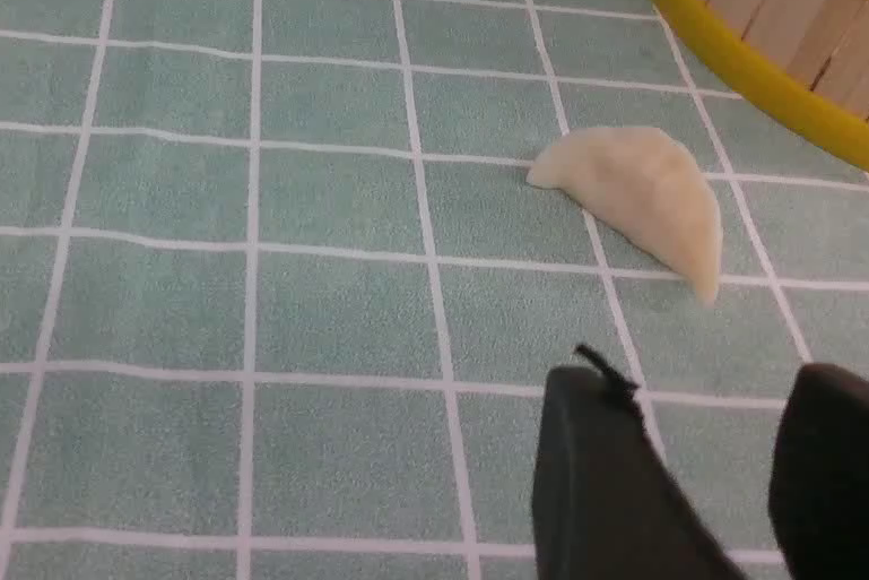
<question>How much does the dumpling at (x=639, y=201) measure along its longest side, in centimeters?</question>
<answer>~5.2 cm</answer>
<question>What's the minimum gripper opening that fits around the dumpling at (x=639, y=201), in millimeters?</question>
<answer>~29 mm</answer>
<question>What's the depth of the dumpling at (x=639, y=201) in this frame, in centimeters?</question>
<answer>~27.5 cm</answer>
